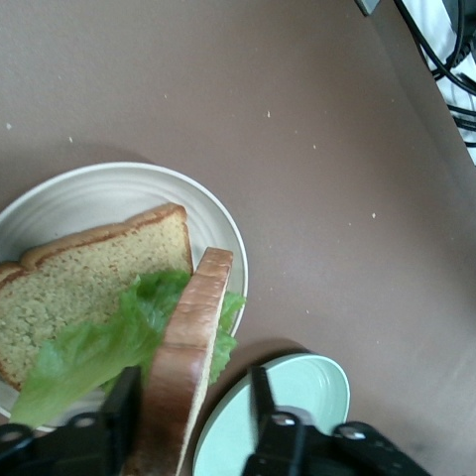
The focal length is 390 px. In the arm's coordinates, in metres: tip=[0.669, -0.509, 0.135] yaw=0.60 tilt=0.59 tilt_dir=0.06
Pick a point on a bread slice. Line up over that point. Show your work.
Bread slice: pixel (69, 280)
Where the gripper would land: (117, 281)
Gap right in the picture: about -0.030 m
Gap up in the picture: about 0.008 m
Picture right, in the arm's axes = (cos(yaw), sin(yaw)) = (cos(0.60), sin(0.60)) = (0.825, 0.565)
Picture up, in the arm's axes = (-sin(yaw), cos(yaw)) = (-0.565, 0.825)
Move = gap right * picture right + gap up * picture up = -0.030 * (0.825, 0.565) + 0.008 * (-0.565, 0.825) = (-0.029, -0.010) m
Goal = tip + move = (0.669, -0.509) + (-0.029, -0.010) = (0.640, -0.519) m
Distance to move = sqrt((-0.029)^2 + (-0.010)^2) = 0.031 m
Already lined up (within 0.02 m)? 0.031 >= 0.02, so no
